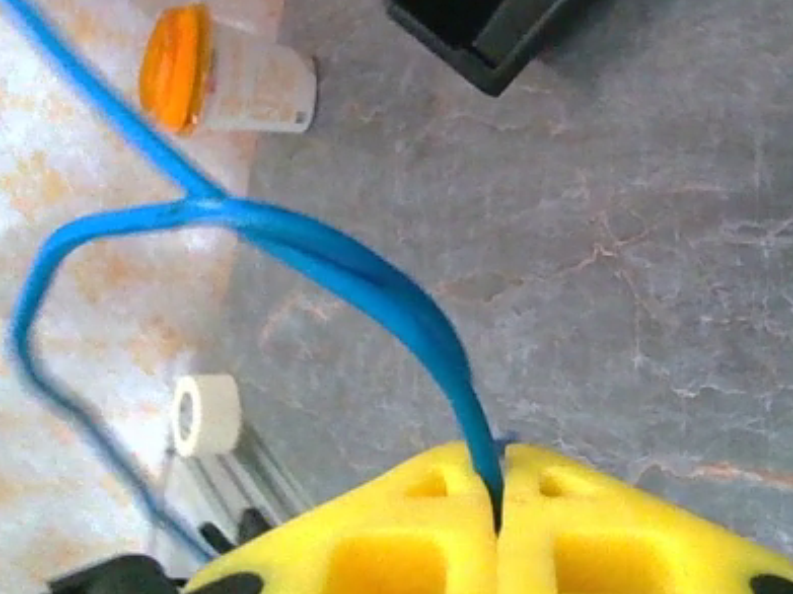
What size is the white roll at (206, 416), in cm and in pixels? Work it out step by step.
Actual size ≈ 6.5 cm
Edge pixels: (203, 376), (209, 455)
Size in the image = √((209 - 203)² + (455 - 376)²) = 79 px
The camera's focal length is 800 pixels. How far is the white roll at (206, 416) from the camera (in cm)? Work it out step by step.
Distance = focal length × actual size / size in the image = 800 × 6.5 / 79 = 65.8 cm
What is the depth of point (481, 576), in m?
0.064
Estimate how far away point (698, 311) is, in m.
0.314
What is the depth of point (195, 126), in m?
0.557
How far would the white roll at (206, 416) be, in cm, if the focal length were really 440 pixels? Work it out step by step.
Distance = focal length × actual size / size in the image = 440 × 6.5 / 79 = 36.2 cm
